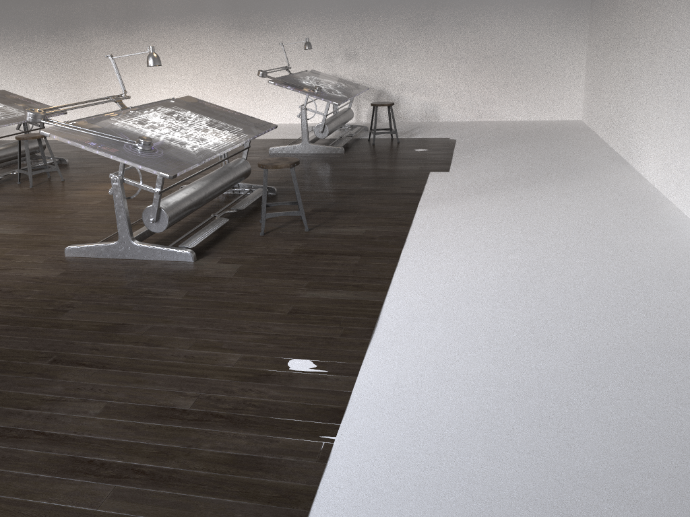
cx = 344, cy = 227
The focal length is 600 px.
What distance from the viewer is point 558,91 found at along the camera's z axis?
358 inches

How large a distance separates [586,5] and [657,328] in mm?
7179

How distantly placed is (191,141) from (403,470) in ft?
10.1

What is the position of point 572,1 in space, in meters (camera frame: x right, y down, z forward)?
(3.31, -3.29, 8.68)

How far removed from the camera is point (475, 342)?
9.20 feet

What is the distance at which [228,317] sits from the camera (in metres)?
3.16

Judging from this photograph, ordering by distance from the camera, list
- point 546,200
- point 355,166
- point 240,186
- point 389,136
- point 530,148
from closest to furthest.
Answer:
point 546,200 < point 240,186 < point 355,166 < point 530,148 < point 389,136

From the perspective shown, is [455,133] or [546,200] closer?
[546,200]

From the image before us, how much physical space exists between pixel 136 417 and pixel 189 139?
8.20 ft

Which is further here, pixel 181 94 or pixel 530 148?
pixel 181 94

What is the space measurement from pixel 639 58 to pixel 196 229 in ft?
15.1

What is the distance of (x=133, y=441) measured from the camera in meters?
2.21

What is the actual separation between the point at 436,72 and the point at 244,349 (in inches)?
294

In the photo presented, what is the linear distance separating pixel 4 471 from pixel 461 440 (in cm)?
161

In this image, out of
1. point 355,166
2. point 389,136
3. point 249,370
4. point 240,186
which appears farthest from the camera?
point 389,136

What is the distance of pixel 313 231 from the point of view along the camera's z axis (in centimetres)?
450

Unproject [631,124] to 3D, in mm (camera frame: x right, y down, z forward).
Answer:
(2955, -1064, 6150)

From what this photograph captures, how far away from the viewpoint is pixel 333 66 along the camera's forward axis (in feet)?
31.8

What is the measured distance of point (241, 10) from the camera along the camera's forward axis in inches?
383

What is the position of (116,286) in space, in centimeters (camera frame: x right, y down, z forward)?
(-139, 36, 363)

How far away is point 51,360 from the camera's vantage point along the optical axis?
2.80 m

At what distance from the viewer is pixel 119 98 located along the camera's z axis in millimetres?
4675

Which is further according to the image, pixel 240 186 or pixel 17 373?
pixel 240 186
